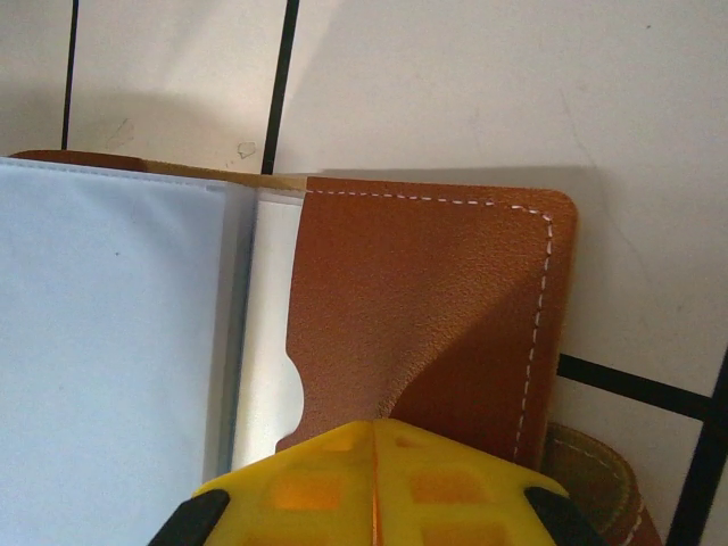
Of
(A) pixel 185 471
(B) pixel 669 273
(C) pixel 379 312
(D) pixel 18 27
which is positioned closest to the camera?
(B) pixel 669 273

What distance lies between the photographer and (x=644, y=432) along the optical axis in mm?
73

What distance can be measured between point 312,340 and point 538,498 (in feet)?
0.183

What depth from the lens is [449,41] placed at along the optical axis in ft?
0.287

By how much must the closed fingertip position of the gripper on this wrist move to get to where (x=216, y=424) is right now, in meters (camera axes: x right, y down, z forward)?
(-0.039, 0.003, 0.020)

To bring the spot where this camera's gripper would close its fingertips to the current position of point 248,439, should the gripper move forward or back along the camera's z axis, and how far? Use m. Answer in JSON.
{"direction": "forward", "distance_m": 0.021}

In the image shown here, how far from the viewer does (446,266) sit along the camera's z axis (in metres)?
0.083

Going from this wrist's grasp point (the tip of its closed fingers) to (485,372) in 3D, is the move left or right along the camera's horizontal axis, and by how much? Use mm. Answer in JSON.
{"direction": "right", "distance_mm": 20}

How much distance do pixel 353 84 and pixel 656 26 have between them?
0.186 ft

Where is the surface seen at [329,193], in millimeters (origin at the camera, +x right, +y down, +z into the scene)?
(-7, -18, 96)

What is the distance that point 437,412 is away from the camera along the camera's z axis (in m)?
0.085

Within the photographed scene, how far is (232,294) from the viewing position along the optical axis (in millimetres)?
108

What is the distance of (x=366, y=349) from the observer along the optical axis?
0.093 meters

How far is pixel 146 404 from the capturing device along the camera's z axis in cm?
11.6

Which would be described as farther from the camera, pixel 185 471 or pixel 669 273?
pixel 185 471

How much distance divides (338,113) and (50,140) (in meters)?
0.129

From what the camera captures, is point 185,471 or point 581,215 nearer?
point 581,215

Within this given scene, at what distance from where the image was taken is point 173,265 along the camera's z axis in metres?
0.108

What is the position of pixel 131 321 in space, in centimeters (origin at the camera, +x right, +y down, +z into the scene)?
(-5.9, 1.1, 11.4)

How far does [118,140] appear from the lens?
0.144 meters

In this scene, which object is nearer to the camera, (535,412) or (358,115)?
(535,412)

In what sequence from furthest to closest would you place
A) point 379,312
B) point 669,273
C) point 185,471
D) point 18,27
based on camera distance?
1. point 18,27
2. point 185,471
3. point 379,312
4. point 669,273

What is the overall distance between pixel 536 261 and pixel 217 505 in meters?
0.061

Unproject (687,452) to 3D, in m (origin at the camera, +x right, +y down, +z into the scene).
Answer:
(0.051, 0.028, 0.070)

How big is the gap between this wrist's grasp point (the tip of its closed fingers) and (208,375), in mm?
45

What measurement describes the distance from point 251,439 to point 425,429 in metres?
0.050

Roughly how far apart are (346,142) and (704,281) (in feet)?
0.235
